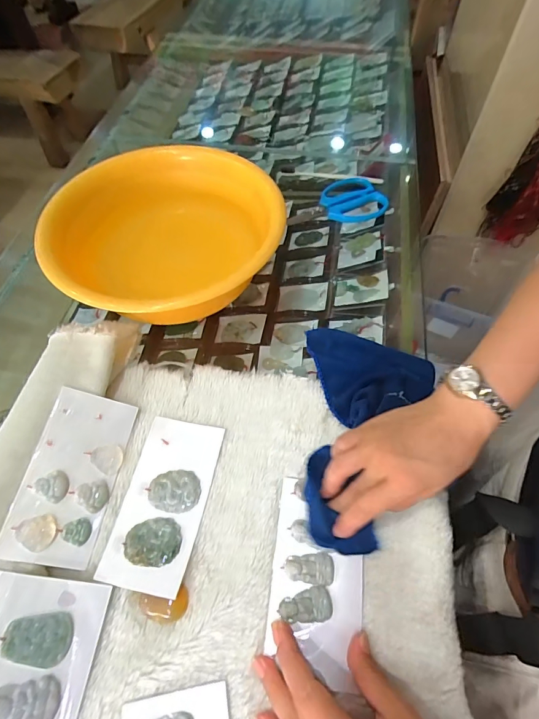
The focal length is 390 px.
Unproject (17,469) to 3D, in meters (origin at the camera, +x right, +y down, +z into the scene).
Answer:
(-0.228, 0.099, 0.355)

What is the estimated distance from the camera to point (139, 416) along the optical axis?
0.420m

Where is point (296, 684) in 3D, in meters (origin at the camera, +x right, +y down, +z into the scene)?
(0.019, 0.224, 0.270)

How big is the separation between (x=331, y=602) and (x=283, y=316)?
1.261 ft

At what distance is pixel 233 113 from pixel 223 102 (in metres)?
0.065

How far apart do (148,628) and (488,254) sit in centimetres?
131.0

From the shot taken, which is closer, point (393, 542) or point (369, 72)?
point (393, 542)

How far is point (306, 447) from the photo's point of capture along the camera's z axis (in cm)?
40.0

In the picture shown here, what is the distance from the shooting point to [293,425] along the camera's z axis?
41.2cm

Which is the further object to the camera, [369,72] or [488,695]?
[369,72]

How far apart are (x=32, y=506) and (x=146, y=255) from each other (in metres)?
0.328

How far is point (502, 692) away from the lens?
35.3 cm

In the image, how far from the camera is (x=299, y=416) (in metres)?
0.418

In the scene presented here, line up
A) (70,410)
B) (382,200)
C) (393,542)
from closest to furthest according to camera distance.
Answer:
(393,542) → (70,410) → (382,200)

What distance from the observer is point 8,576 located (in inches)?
12.65

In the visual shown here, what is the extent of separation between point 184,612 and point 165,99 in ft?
3.539

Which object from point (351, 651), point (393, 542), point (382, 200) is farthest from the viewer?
point (382, 200)

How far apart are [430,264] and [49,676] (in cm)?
130.8

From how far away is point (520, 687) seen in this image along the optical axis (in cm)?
32.8

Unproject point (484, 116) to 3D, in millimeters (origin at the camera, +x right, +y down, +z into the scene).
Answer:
(530, -600, 969)

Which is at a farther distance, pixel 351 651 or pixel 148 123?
pixel 148 123

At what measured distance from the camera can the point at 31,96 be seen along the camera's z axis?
5.714 feet

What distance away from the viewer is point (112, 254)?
0.506 meters
